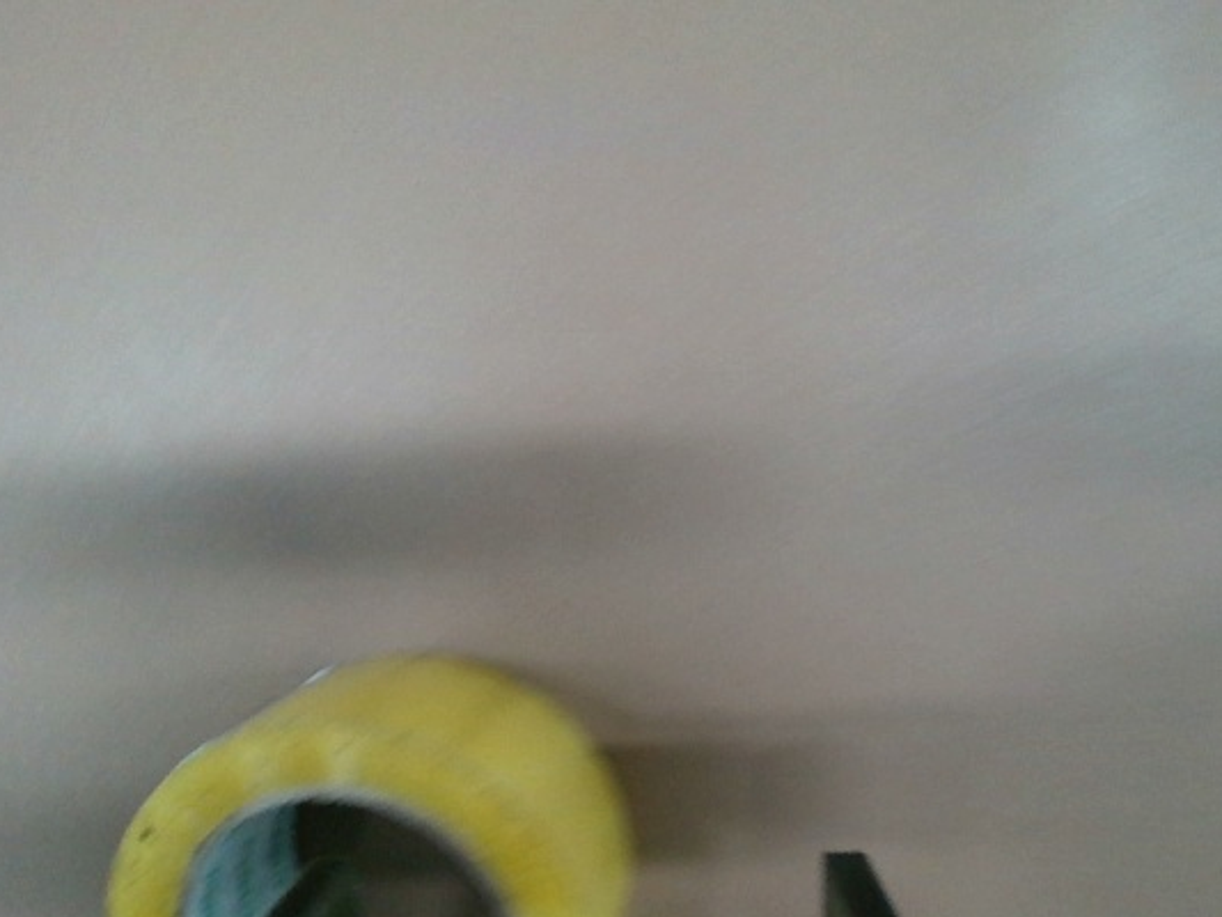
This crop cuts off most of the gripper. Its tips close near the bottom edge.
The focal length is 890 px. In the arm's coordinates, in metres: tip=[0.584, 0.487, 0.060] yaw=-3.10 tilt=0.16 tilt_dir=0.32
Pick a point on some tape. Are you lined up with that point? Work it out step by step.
Tape: pixel (434, 743)
Spot straight below the gripper: (593, 876)
Offset right in the image: about -0.029 m
Offset up in the image: about 0.025 m
Image right, in the arm's axes = (cos(yaw), sin(yaw)) = (cos(-3.10), sin(-3.10)) = (-0.999, -0.042)
Image up, in the arm's axes = (-sin(yaw), cos(yaw)) = (0.042, -0.999)
Move = offset right * image right + offset up * image up = -0.029 * (-0.999, -0.042) + 0.025 * (0.042, -0.999) = (0.030, -0.024) m
New position = tip + move = (0.584, 0.487) + (0.030, -0.024) = (0.614, 0.463) m
Distance to move = sqrt(0.030^2 + (-0.024)^2) = 0.038 m
Lined up (within 0.02 m)? 0.038 >= 0.02, so no
